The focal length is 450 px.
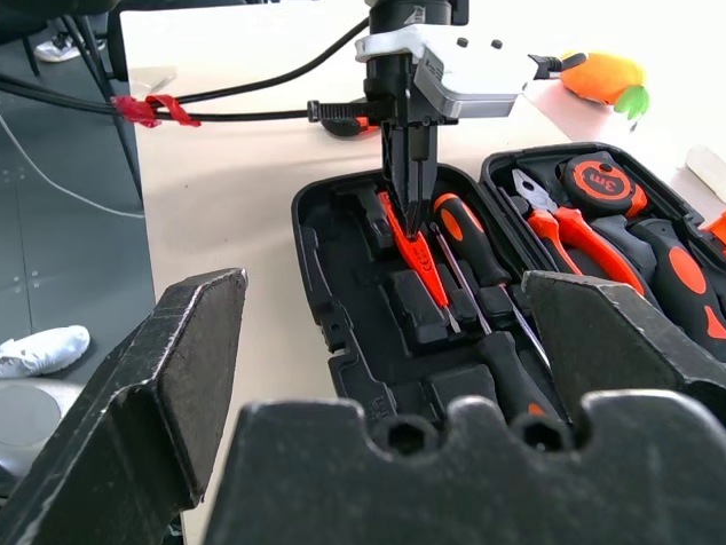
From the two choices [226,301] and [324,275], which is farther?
[324,275]

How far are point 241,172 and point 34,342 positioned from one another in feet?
2.951

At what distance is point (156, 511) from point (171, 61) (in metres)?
0.475

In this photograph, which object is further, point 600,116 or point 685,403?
point 600,116

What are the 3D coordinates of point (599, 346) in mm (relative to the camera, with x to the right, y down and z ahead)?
(38, 12, 74)

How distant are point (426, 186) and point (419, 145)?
0.027 metres

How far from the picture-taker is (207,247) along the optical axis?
0.297 metres

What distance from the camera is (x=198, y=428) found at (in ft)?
0.224

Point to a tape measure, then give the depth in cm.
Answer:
[599, 181], 34.1 cm

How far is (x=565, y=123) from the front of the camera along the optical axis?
1.411ft

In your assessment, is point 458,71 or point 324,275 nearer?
point 458,71

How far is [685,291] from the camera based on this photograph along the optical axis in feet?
0.929

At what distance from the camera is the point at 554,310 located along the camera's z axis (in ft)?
0.291

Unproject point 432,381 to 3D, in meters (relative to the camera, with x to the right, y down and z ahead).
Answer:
(0.036, 0.057, 0.238)

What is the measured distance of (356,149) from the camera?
37.3 centimetres

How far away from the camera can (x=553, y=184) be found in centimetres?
34.3

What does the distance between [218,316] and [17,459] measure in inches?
13.94

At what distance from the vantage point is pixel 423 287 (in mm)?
274
